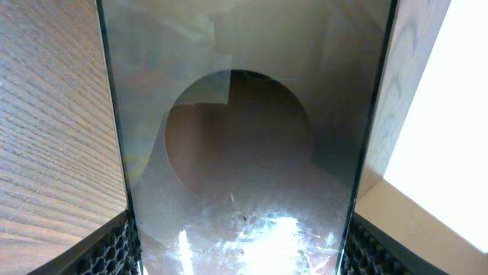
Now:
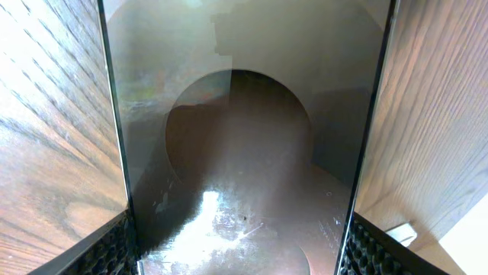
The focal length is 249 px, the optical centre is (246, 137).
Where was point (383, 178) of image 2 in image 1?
hidden
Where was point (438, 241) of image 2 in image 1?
[383, 177]
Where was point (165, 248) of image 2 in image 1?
moved
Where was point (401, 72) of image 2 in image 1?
hidden
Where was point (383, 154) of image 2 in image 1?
hidden
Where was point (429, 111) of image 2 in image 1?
hidden
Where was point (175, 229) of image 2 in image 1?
moved
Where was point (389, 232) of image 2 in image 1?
hidden
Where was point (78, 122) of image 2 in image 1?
[13, 216]
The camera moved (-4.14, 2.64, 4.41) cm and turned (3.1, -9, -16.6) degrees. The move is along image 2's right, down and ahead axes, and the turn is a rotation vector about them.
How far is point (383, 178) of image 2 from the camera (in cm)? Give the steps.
Same point in image 1: hidden, so can't triangulate
Depth ≈ 31.3 cm
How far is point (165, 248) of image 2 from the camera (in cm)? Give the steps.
Same point in image 1: it moved, so can't triangulate
Depth ≈ 9.1 cm
